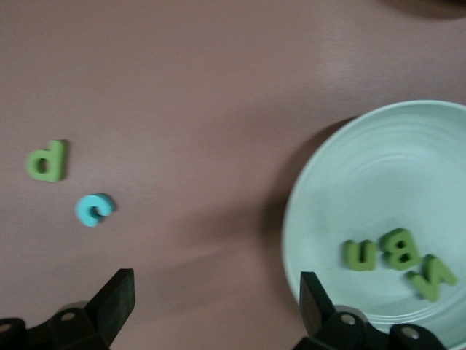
Query: Is the green plate at 389,171 closer to the image's left edge than to its right edge?
1. no
2. yes
Result: 1
Query: Suppose a robot must pull the green plate at 389,171, not push it, so it lines up with the image centre. Which side of the green plate at 389,171 should the gripper hold, left or right?
1. left
2. right
Result: 1
